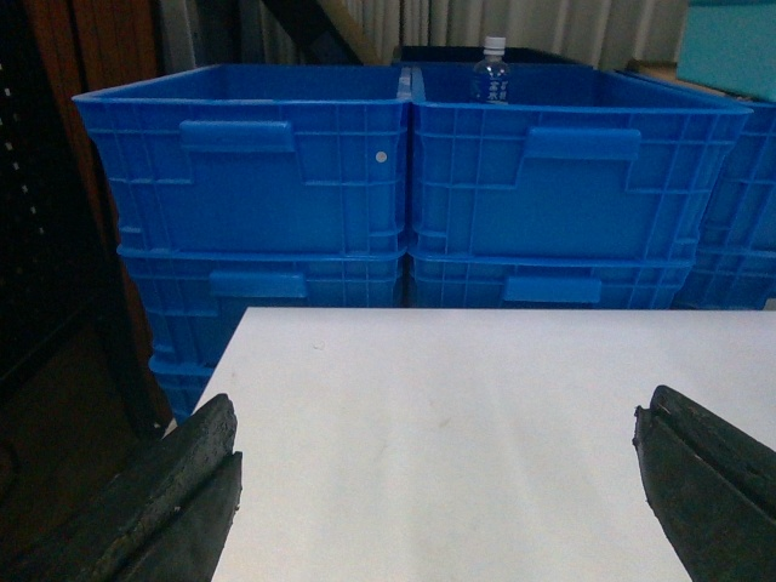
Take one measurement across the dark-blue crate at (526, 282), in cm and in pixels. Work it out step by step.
Actual size ≈ 29.9 cm
Edge pixels: (411, 278), (678, 289)
Size in the image = √((678 - 411)² + (289 - 278)²) = 267 px
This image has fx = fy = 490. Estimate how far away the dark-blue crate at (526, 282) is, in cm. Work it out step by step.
Distance from the camera = focal length × actual size / size in the image = 490 × 29.9 / 267 = 54.9 cm
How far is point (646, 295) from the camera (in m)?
0.551
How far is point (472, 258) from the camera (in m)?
0.529
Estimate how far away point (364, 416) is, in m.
0.401
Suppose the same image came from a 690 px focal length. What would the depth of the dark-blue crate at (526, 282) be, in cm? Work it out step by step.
Distance from the camera = focal length × actual size / size in the image = 690 × 29.9 / 267 = 77.3 cm
